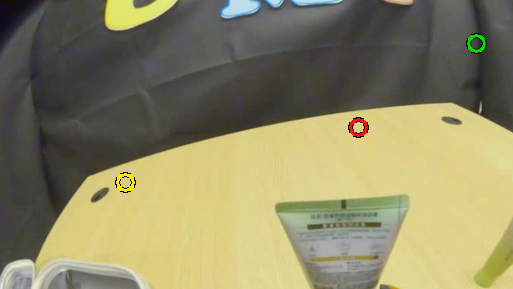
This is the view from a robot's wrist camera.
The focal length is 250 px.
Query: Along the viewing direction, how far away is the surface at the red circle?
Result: about 53.7 cm
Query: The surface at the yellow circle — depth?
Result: about 54.8 cm
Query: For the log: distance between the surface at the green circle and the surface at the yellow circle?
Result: about 146.8 cm
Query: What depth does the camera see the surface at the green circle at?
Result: about 67.9 cm
